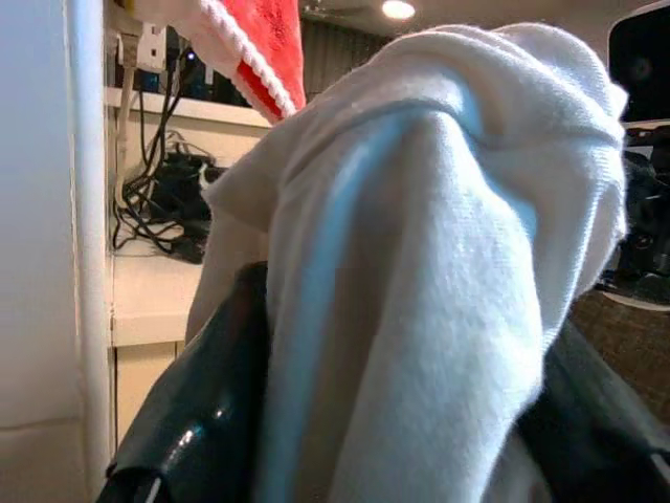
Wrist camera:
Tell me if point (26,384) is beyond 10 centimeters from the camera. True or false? True
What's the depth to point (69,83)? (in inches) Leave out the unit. 6.7
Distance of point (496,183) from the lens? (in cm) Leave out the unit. 6.6
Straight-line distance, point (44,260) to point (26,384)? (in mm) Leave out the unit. 64
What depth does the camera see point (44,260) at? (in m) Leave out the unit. 0.187
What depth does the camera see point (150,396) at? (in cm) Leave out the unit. 6.1
